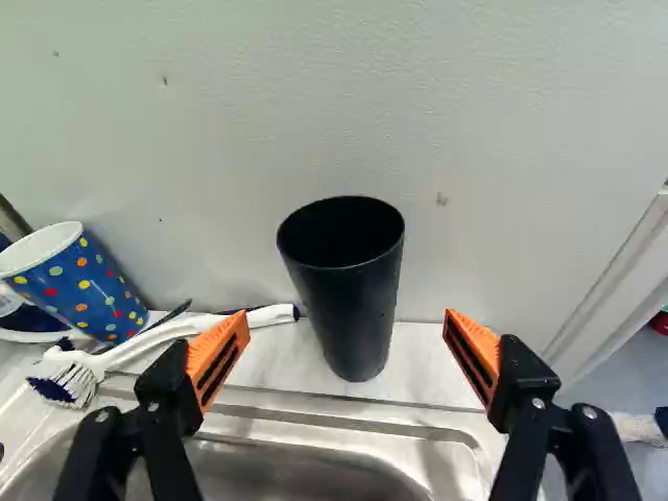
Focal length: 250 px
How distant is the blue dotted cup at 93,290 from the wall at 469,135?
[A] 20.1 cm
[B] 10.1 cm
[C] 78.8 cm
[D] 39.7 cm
[D]

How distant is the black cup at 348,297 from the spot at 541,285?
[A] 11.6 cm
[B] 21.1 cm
[B]

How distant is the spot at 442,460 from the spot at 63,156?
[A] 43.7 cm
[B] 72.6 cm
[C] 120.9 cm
[A]

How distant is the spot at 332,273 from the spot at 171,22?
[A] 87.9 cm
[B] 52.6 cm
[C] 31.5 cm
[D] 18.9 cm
[D]

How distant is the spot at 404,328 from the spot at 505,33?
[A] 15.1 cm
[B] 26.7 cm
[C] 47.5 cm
[B]

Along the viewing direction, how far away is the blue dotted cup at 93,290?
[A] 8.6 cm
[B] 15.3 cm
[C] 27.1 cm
[C]

